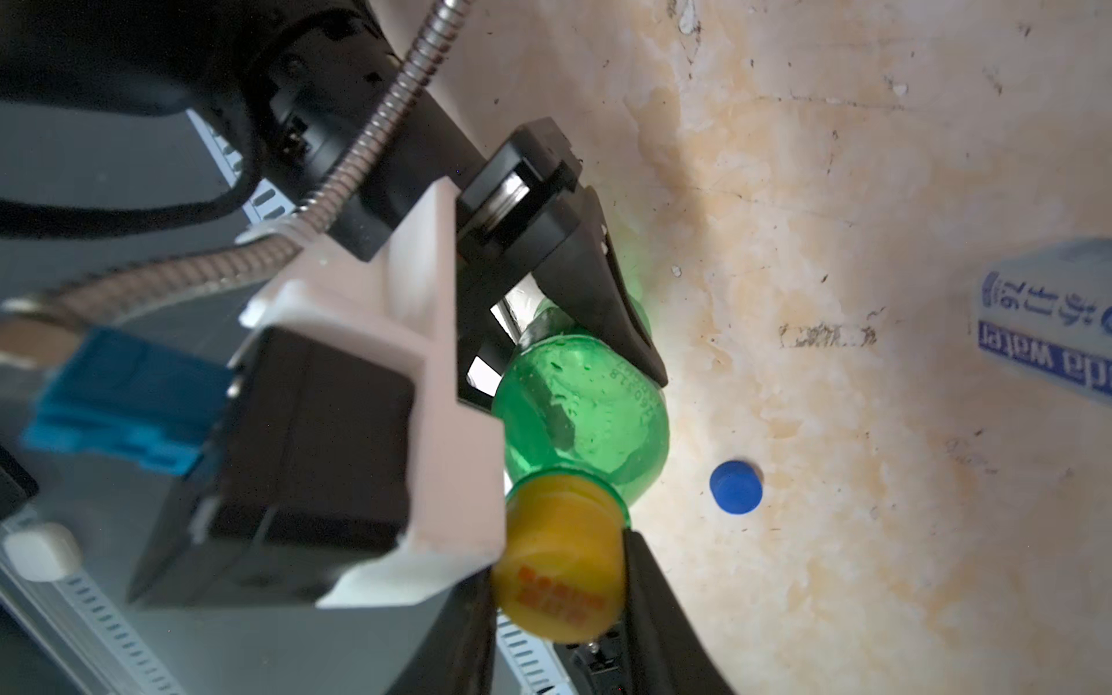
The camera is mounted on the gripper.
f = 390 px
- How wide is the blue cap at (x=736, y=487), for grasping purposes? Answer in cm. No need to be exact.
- About 3 cm.
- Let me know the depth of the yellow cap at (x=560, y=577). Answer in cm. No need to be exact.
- About 8 cm.
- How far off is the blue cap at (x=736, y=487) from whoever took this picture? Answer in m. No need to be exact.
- About 0.26 m.
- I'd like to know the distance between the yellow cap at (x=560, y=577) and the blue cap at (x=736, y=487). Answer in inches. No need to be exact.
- About 9 in.
